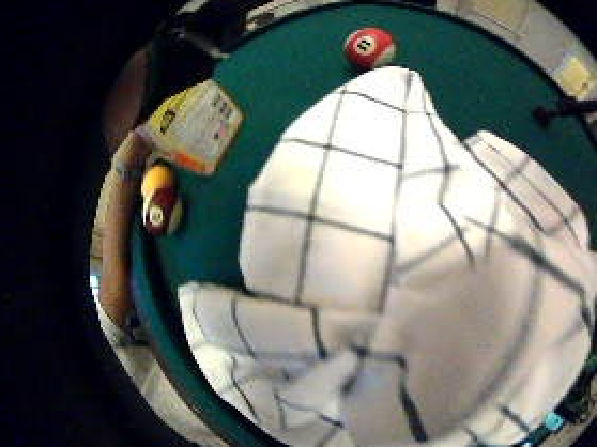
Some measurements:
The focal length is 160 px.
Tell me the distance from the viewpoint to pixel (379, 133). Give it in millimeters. That's 104 mm.
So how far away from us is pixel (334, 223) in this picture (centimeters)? I'd say 10.4 cm.
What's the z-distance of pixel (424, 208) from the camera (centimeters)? Roughly 8.0 cm from the viewpoint.
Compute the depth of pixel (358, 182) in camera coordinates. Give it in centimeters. Pixel (358, 182) sits about 10.4 cm away.
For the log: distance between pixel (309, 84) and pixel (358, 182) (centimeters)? Roughly 17.4 cm in a straight line.
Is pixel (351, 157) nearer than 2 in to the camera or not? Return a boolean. false
